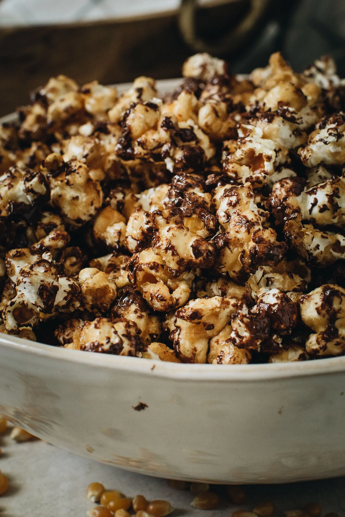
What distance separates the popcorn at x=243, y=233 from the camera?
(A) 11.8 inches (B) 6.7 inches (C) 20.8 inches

A

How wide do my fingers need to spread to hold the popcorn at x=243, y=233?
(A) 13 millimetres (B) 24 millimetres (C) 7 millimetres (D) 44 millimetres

B

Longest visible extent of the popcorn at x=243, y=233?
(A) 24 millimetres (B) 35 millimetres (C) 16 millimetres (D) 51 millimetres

B

